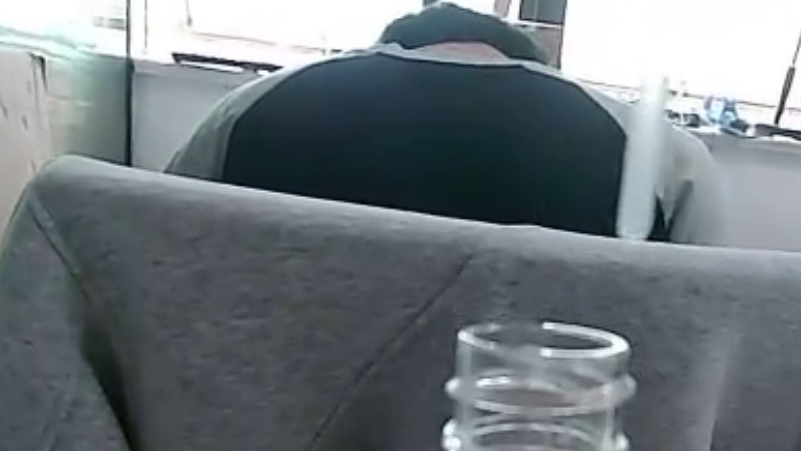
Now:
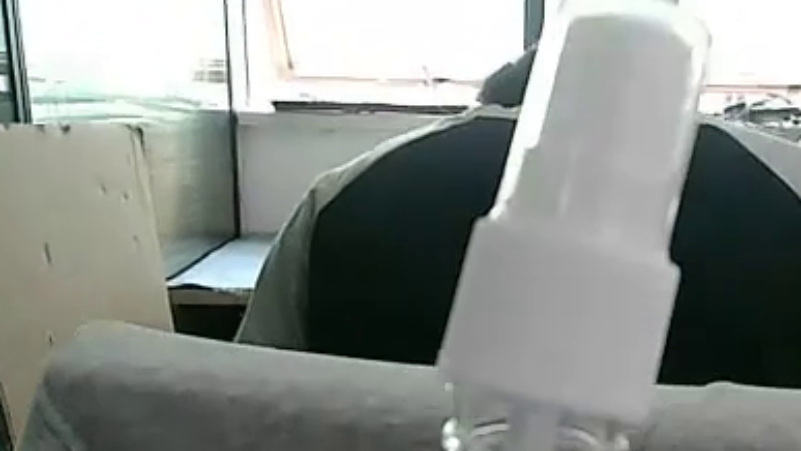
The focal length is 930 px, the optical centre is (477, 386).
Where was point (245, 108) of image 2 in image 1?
[142, 57]
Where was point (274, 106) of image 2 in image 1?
[173, 57]
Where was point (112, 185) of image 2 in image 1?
[14, 108]
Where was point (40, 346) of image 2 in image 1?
out of view
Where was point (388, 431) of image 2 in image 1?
[306, 234]
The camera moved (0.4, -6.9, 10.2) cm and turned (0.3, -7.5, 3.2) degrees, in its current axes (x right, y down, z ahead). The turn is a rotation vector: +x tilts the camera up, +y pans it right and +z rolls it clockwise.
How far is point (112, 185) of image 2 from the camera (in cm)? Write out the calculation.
Same point in image 1: (14, 108)
Lens distortion: small
Corrected for the turn = (14, 108) rotated by (-0.3, 7.5, -3.2) degrees = (144, 150)
Parallax in y = 150 - 185 = -35 px
Pixels from centre = 150 - 386 = -236 px
Depth = (focal length × move down - pixels from centre × move ahead) / parallax = (930 × (-6.9) - (-236) × 10.2) / (-35) = (-6417 - (-2407.2)) / (-35) = -4009.8 / (-35) = 114.6 cm
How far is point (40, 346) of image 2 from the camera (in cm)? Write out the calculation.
Same point in image 1: out of view, so can't triangulate
Depth by eye ≈ 98.9 cm
